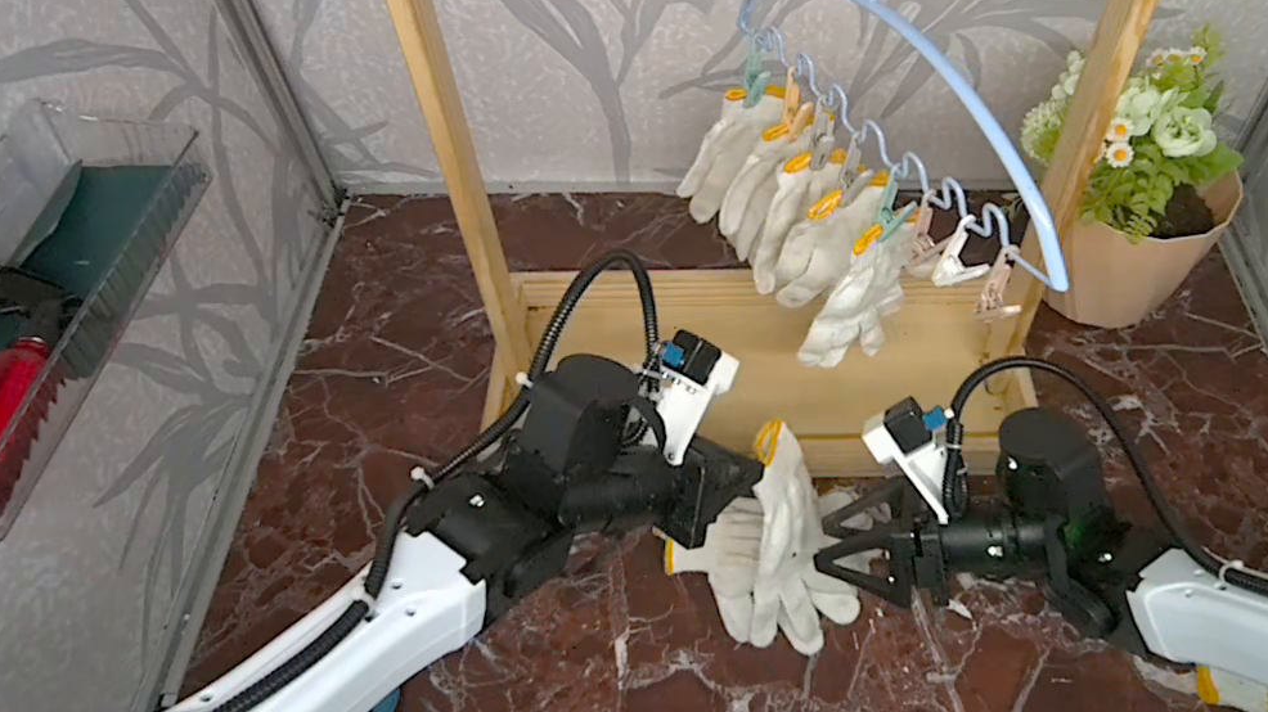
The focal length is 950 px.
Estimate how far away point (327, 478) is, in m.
0.97
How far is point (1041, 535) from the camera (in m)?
0.68
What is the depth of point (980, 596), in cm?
89.1
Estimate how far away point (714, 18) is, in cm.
107.9
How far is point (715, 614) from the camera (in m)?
0.88
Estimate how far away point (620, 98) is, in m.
1.17
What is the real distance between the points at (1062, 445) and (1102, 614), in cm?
11.5
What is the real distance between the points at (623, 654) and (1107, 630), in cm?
42.9
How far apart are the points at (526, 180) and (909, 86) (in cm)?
51.8
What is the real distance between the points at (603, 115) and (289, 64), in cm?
36.7
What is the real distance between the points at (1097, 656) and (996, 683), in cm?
9.8
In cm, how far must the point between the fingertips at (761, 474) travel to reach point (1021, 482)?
20.2
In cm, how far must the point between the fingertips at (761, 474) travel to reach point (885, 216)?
23.1
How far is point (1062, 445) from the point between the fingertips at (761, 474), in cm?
23.4
